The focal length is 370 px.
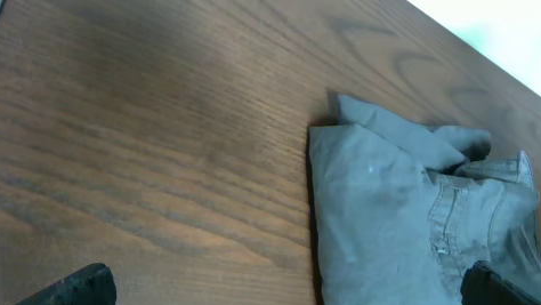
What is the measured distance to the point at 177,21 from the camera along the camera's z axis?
29.5cm

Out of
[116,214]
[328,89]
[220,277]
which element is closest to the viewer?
[116,214]

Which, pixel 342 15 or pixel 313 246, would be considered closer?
pixel 313 246

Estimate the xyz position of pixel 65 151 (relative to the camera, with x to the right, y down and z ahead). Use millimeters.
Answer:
(-126, -1, 235)

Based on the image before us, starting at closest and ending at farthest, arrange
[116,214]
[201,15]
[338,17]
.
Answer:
[116,214], [201,15], [338,17]

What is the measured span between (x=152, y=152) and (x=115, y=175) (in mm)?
29

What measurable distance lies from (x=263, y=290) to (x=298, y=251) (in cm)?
4.4

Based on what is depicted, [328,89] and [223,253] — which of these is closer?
[223,253]

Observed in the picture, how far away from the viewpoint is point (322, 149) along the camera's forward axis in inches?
12.83

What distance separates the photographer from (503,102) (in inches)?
22.41

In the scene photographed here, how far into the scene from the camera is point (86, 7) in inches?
10.26

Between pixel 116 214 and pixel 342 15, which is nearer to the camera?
pixel 116 214

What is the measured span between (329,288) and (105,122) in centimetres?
21.3

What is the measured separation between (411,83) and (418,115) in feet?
0.133

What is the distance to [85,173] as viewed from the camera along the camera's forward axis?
23.8cm

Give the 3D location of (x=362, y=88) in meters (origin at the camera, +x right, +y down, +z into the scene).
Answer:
(0.099, -0.069, 0.395)

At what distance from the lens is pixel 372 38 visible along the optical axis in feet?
1.389

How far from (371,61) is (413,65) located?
0.257 feet

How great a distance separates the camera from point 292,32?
1.177 ft

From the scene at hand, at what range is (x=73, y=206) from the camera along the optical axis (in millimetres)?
231

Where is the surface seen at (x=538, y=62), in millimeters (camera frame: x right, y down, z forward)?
(420, -142, 553)

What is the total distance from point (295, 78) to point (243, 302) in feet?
0.651

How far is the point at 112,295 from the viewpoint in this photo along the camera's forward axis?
3.87 inches
